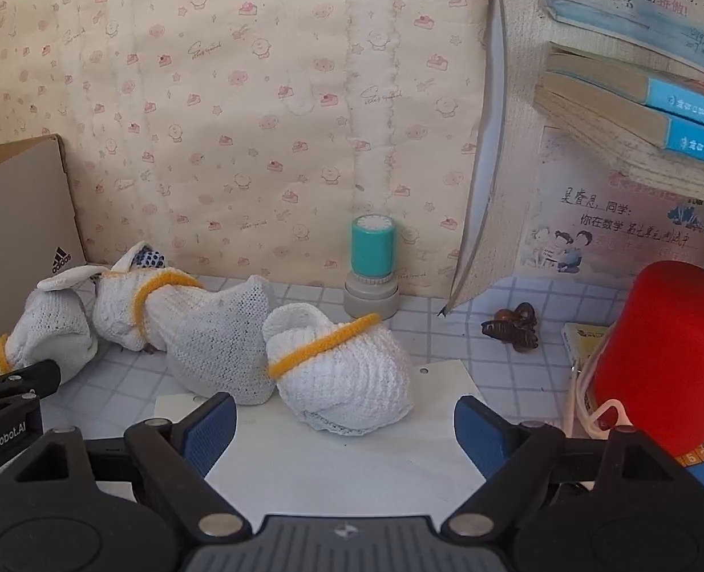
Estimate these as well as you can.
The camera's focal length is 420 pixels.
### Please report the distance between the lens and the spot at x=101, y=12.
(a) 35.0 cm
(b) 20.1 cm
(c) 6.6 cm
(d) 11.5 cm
(b)

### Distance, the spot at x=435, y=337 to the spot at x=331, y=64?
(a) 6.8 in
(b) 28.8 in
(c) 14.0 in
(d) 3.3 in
(a)

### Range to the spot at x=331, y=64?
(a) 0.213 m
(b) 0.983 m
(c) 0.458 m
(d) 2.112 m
(a)

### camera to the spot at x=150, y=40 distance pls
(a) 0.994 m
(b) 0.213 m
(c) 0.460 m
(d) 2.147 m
(b)

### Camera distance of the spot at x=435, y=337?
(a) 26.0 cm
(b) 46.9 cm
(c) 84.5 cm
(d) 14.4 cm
(a)

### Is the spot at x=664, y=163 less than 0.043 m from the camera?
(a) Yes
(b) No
(b)

